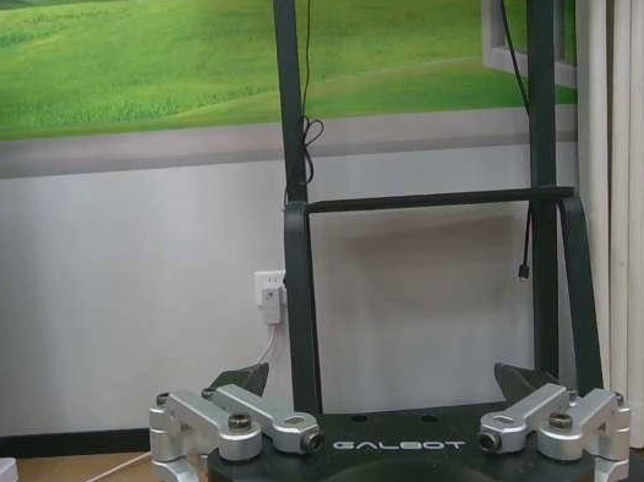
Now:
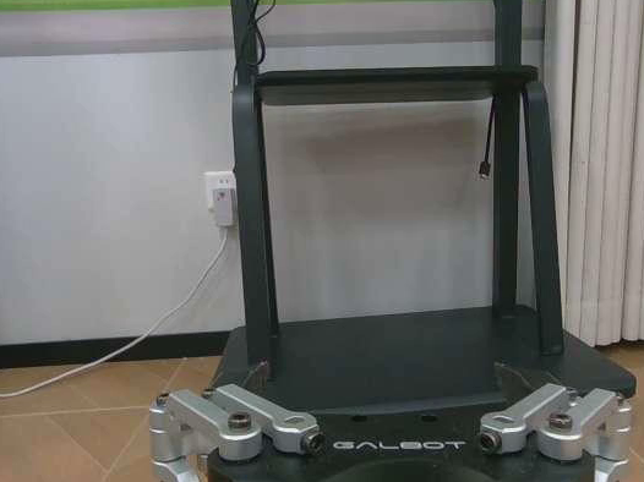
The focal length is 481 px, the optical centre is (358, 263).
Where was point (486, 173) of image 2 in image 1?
[525, 276]
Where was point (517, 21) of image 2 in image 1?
[551, 133]
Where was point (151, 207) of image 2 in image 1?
[204, 304]
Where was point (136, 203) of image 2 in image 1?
[191, 301]
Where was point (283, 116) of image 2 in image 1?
[329, 219]
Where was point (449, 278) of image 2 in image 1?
[491, 370]
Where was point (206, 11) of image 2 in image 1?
[259, 128]
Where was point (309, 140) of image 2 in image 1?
[352, 240]
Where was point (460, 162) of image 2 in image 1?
[500, 259]
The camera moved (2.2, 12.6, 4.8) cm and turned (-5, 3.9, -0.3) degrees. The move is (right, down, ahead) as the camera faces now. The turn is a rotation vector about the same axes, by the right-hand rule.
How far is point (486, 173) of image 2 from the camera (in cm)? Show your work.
Match in image 1: (525, 276)
Lens distortion: small
Without the rotation = (525, 276) rotated by (5, -3.9, 0.3) degrees = (489, 235)
Disparity in y = 235 - 173 = 62 px
Pixels from centre = 235 - 263 = -28 px
Depth = (focal length · move down - pixels from centre · move ahead) / disparity = (481 · 12.6 - (-28) · 4.8) / 62 = (6060.6 - (-134.4)) / 62 = 6195 / 62 = 99.9 cm
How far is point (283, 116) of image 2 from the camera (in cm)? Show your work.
Match in image 1: (329, 219)
Lens distortion: small
Without the rotation = (329, 219) rotated by (5, -3.9, 0.3) degrees = (296, 176)
Disparity in y = 176 - 116 = 60 px
Pixels from centre = 176 - 263 = -87 px
Depth = (focal length · move down - pixels from centre · move ahead) / disparity = (481 · 12.6 - (-87) · 4.8) / 60 = (6060.6 - (-417.6)) / 60 = 6478.2 / 60 = 108.0 cm
